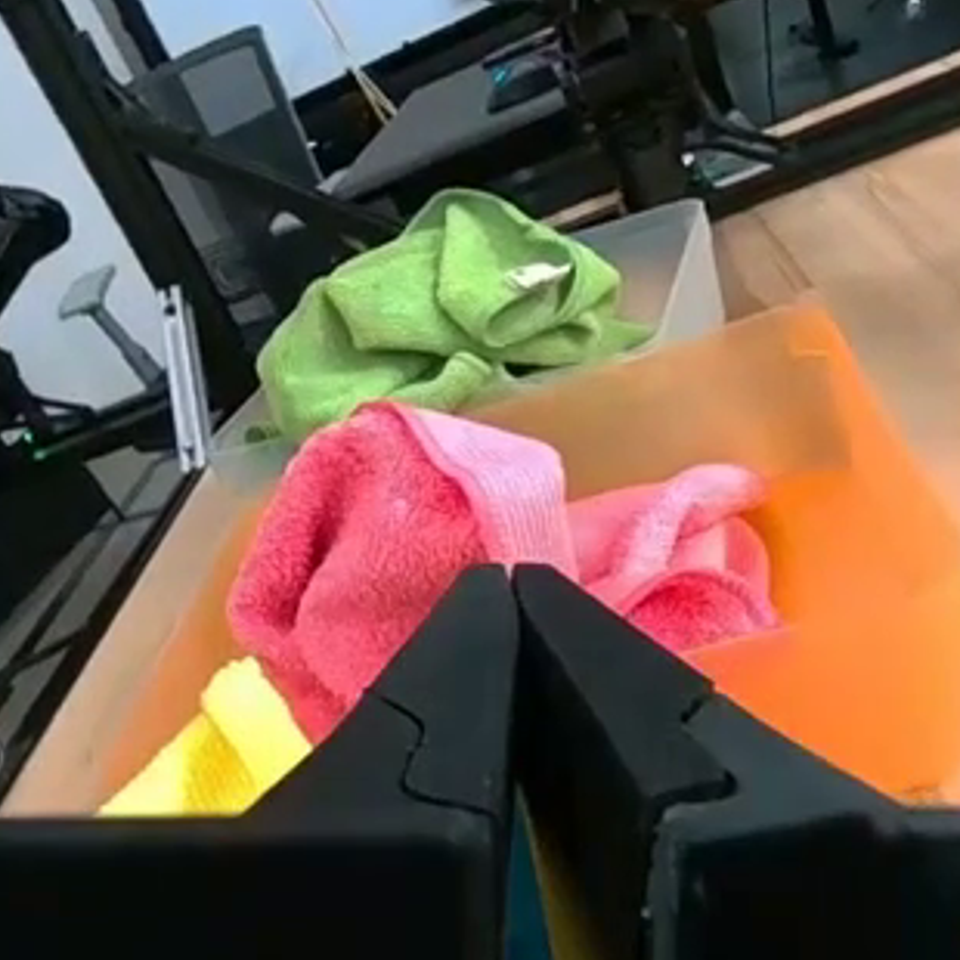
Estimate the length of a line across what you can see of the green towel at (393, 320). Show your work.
Real size ≈ 17.4 cm
Edges: (259, 367), (592, 251)
Size in the image = sqrt((592 - 259)^2 + (367 - 251)^2) = 353 px
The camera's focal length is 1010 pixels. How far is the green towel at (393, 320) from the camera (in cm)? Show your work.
Depth = focal length * real size / size in the image = 1010 * 17.4 / 353 = 49.8 cm
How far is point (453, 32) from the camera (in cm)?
343.1
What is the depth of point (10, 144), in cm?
298.3
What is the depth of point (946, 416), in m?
0.405
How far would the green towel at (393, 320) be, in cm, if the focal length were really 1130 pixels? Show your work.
Depth = focal length * real size / size in the image = 1130 * 17.4 / 353 = 55.7 cm
